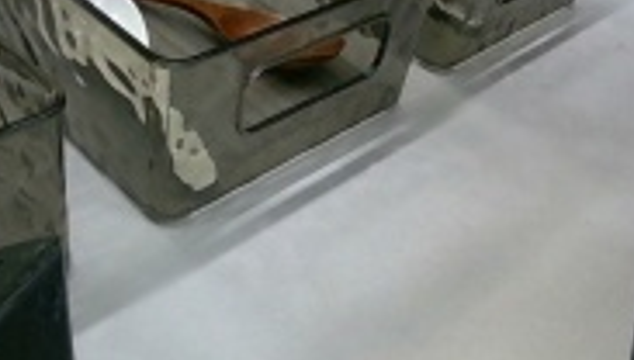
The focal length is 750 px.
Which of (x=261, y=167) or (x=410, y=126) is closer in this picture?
(x=261, y=167)

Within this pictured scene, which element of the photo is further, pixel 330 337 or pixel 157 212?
pixel 157 212

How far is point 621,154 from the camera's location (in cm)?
38.1

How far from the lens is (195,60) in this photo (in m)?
0.248

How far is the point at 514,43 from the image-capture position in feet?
1.451

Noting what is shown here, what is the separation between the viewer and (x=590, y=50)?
0.453m

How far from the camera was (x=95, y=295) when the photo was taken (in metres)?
0.263

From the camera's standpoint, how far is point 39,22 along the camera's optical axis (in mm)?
293

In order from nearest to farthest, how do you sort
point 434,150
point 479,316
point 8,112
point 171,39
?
point 8,112, point 479,316, point 434,150, point 171,39

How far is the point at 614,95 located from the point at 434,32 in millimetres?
110

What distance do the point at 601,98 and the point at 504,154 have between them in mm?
88

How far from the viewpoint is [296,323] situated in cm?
27.0

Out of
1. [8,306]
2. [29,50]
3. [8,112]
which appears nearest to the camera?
[8,306]

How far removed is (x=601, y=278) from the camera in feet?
1.028

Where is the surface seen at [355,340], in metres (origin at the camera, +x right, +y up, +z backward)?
(0.014, -0.058, -0.268)

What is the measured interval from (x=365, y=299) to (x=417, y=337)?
24mm

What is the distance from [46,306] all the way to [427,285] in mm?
220

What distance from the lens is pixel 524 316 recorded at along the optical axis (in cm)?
29.0

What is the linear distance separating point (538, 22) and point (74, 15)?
0.295 meters

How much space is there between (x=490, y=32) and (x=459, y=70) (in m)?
0.029

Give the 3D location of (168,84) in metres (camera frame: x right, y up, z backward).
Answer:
(-0.049, 0.031, -0.247)

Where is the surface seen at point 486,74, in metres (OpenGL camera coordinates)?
(0.091, 0.057, -0.414)
